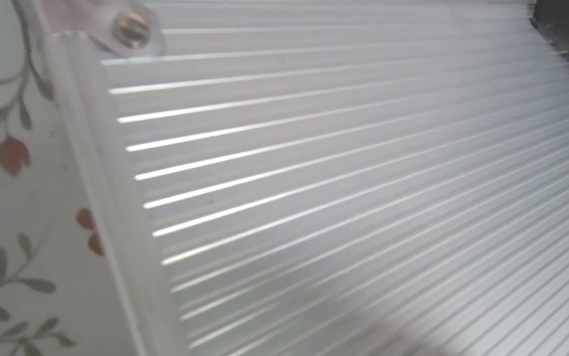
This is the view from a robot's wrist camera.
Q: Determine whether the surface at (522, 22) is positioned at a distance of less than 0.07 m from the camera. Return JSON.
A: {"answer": false}
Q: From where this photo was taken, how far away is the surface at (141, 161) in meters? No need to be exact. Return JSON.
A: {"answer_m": 0.08}
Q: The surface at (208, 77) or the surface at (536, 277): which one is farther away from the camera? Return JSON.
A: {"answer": "surface at (536, 277)"}
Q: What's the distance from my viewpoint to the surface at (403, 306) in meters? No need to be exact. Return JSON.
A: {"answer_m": 0.09}
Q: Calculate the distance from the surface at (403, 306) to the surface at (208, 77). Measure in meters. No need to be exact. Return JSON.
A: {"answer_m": 0.07}
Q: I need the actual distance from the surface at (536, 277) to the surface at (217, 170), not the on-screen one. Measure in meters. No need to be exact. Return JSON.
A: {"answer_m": 0.11}
